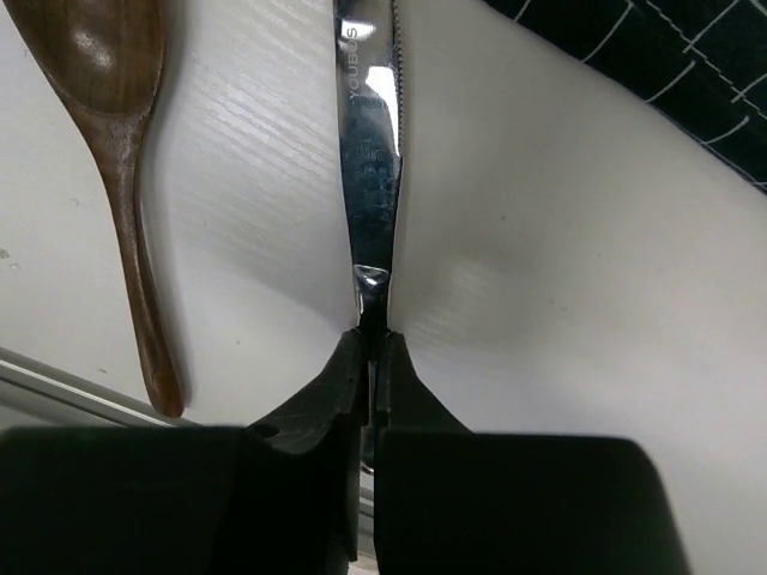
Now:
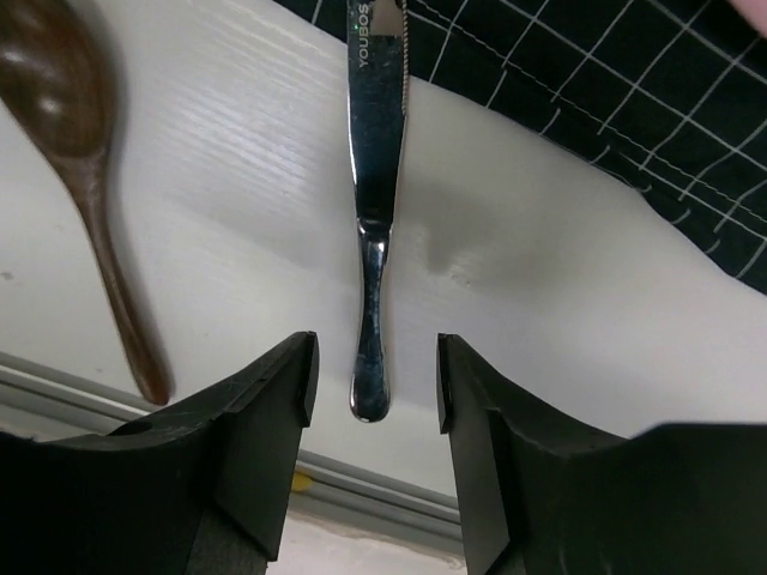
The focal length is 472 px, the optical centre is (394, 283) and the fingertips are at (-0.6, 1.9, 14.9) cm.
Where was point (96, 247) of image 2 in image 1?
[121, 229]
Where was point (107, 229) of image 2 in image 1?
[137, 209]
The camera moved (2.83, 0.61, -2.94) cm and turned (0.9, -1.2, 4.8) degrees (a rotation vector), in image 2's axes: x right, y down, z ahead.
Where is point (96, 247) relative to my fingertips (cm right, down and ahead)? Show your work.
In image 1: (121, 229)
Lens distortion: small
With the camera's turn undone = (121, 229) rotated by (-0.9, 1.2, -4.8) degrees = (131, 259)
Disparity in x = 131 - 96 = 35 px
Pixels from centre = 131 - 394 = -263 px
Depth = (focal length · move right - pixels from centre · move ahead) / disparity = (472 · 2.83 - (-263) · (-2.94)) / 35 = (1335.76 - 773.22) / 35 = 562.54 / 35 = 16.1 cm
Right of the camera ≈ -10.3 cm
Down from the camera ≈ -1.3 cm
From the fingertips = (right, down, depth) - fingertips = (-10.3, -1.3, 16.1) - (-0.6, 1.9, 14.9) = (-9.7, -3.2, 1.2) cm
Is that point where the fingertips would close? no
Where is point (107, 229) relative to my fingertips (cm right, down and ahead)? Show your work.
In image 1: (137, 209)
Lens distortion: small
With the camera's turn undone = (137, 209) rotated by (-0.9, 1.2, -4.8) degrees = (145, 238)
Disparity in x = 145 - 107 = 38 px
Pixels from centre = 145 - 394 = -249 px
Depth = (focal length · move right - pixels from centre · move ahead) / disparity = (472 · 2.83 - (-249) · (-2.94)) / 38 = (1335.76 - 732.06) / 38 = 603.7 / 38 = 15.9 cm
Right of the camera ≈ -9.8 cm
Down from the camera ≈ -1.9 cm
From the fingertips = (right, down, depth) - fingertips = (-9.8, -1.9, 15.9) - (-0.6, 1.9, 14.9) = (-9.2, -3.8, 1.0) cm
Is that point where the fingertips would close? no
